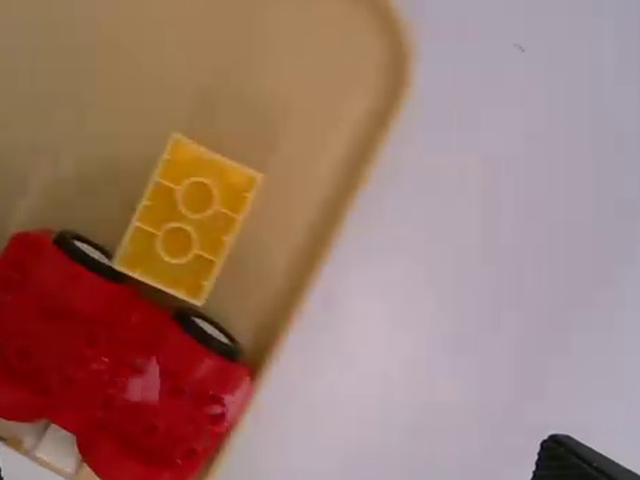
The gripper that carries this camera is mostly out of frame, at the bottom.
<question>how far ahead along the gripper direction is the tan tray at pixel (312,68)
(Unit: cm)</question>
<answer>That'd be 14.1 centimeters.</answer>
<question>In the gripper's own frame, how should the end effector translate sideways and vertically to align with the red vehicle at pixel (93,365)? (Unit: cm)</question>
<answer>Aligning the claw with the red vehicle at pixel (93,365) in the gripper frame takes 5.7 centimeters to the left and 3.3 centimeters down.</answer>
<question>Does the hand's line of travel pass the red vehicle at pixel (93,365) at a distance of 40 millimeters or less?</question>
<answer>nope</answer>
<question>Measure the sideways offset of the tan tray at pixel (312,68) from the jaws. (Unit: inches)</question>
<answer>It comes to 0.6 inches to the right.</answer>
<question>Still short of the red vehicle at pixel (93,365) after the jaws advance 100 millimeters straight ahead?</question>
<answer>nope</answer>
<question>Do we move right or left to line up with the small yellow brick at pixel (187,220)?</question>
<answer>For the small yellow brick at pixel (187,220), it's left.</answer>
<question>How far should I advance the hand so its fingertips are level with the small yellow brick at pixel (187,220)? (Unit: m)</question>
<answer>0.100 meters or so.</answer>
